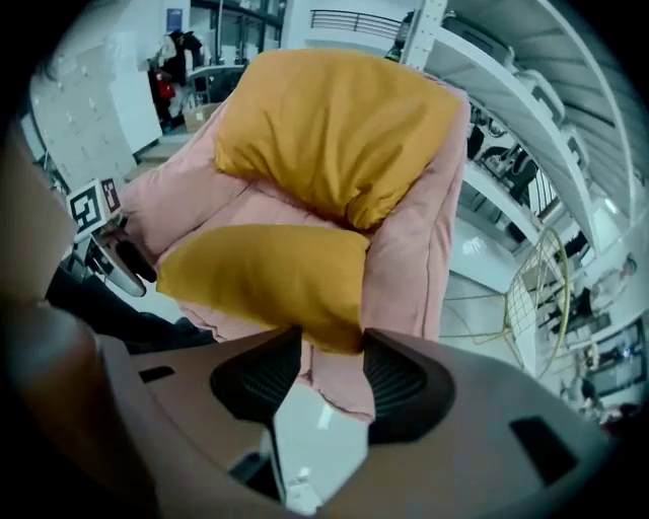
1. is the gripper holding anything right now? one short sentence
It doesn't look like it's holding anything, as the jaws are apart with nothing clamped between them.
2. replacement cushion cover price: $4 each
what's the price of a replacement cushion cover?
$4 each
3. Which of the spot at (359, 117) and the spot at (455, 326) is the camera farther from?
The spot at (455, 326).
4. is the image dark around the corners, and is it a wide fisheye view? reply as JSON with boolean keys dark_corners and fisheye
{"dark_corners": true, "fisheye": true}
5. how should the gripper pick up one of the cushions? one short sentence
Pinch a good fold of the soft fabric at an edge or corner and lift gently.
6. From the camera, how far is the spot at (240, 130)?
239 mm.
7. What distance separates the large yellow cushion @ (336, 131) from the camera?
223 mm.
